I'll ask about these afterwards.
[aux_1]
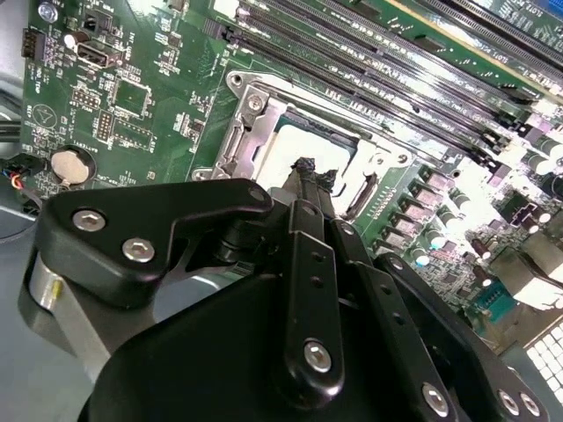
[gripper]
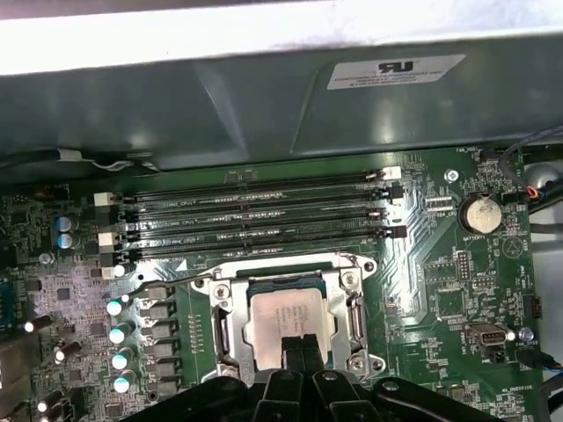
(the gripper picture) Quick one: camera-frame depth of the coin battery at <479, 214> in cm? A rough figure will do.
19 centimeters.
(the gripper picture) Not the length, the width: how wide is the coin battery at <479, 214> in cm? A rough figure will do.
2 centimeters.
